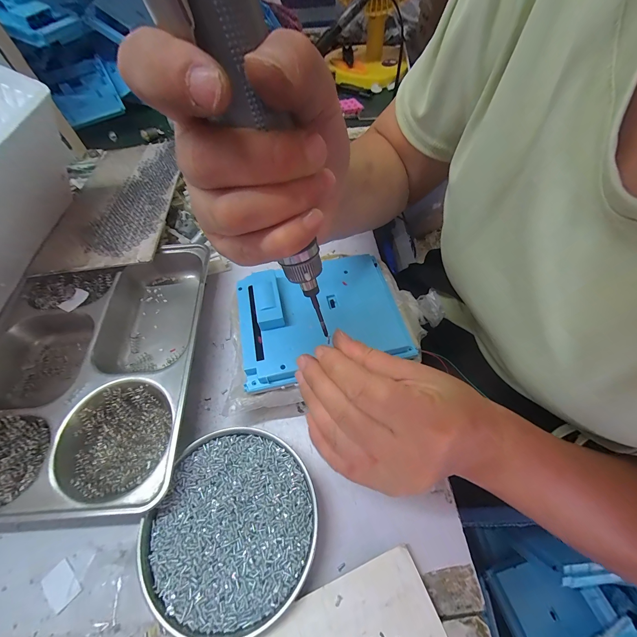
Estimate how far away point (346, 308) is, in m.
0.281
